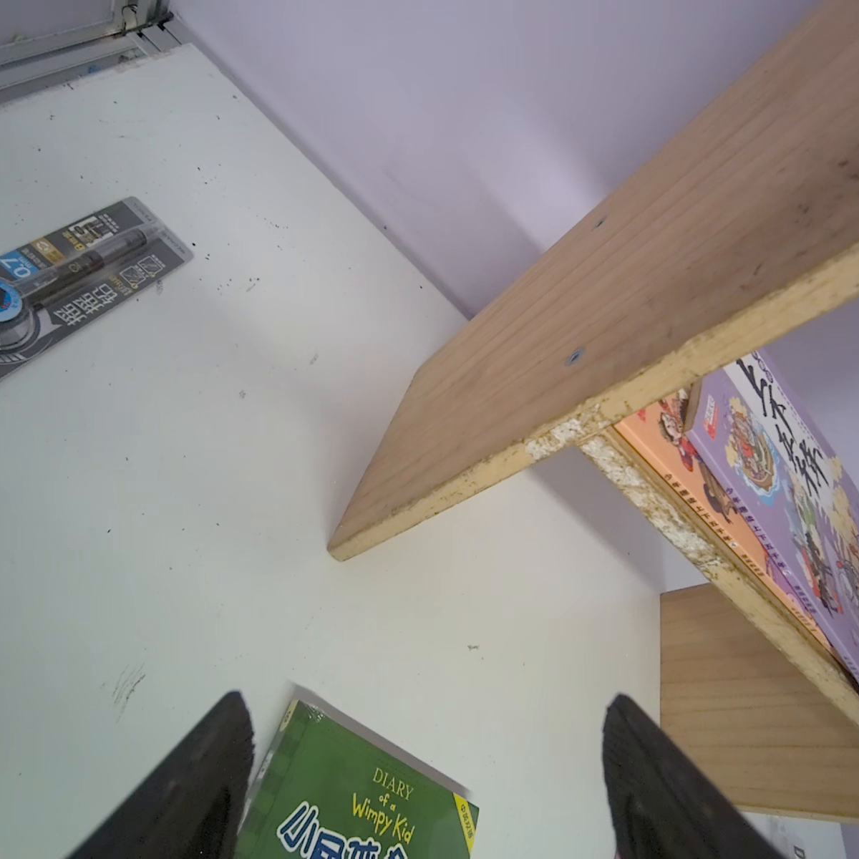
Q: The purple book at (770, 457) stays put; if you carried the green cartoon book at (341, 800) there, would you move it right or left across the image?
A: right
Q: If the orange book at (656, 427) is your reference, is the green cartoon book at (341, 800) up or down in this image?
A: down
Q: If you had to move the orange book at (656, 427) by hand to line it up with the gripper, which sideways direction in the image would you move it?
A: left
